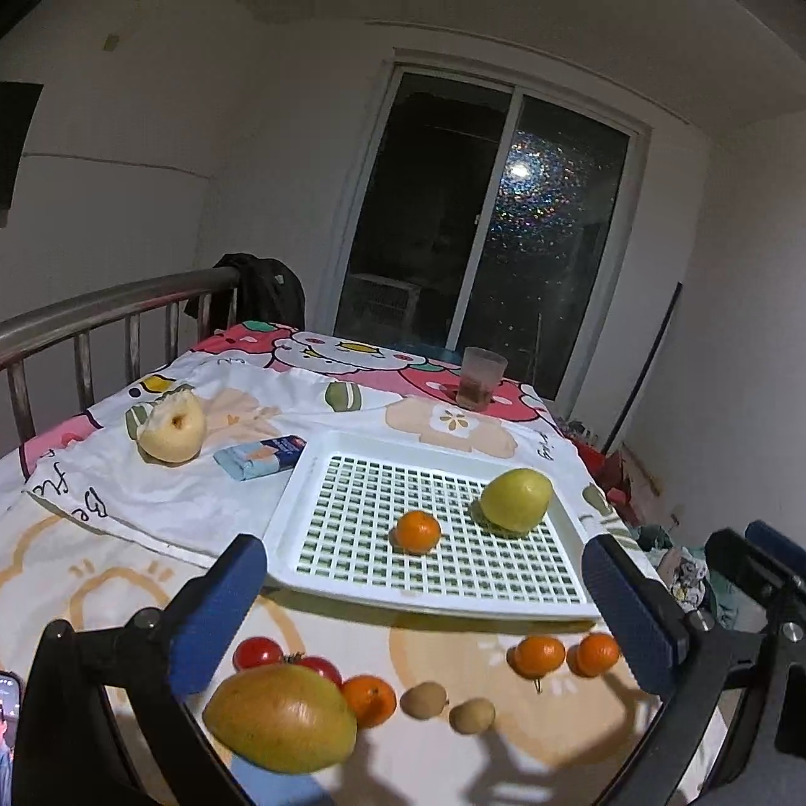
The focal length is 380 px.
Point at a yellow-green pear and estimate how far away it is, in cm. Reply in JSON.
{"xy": [516, 500], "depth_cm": 37.7}
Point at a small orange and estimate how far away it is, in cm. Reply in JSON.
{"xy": [418, 532], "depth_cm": 32.6}
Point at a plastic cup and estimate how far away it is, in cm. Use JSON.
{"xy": [480, 377], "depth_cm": 72.1}
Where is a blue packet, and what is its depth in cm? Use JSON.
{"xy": [260, 456], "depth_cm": 39.5}
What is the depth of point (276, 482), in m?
0.381
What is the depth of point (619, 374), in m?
2.062
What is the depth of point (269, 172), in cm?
170.7
